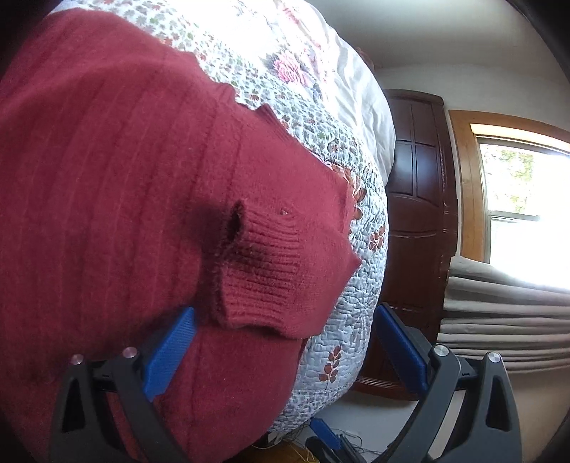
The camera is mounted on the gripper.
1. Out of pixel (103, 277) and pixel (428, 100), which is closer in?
pixel (103, 277)
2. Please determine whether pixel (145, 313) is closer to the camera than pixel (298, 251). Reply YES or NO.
YES
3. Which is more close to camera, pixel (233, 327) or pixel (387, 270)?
pixel (233, 327)
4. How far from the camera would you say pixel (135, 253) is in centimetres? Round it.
8 centimetres
